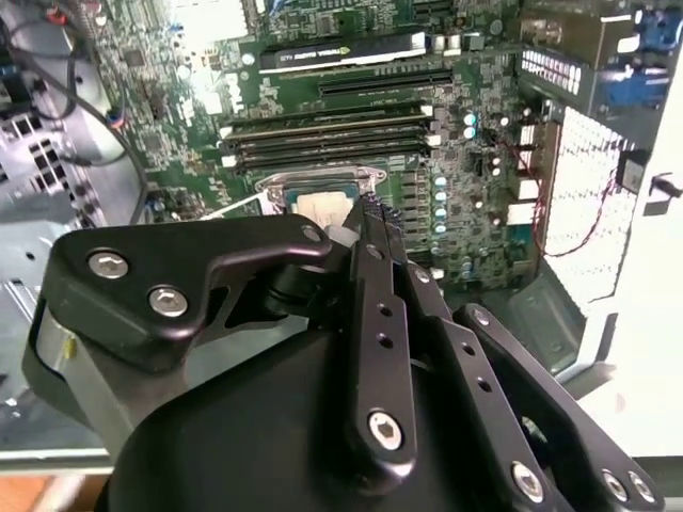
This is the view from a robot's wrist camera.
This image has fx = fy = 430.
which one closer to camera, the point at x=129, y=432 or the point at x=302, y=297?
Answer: the point at x=129, y=432
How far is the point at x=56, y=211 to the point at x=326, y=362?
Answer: around 27.1cm
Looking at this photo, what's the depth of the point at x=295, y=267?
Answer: around 10.6cm
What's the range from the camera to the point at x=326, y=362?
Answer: around 8.0cm
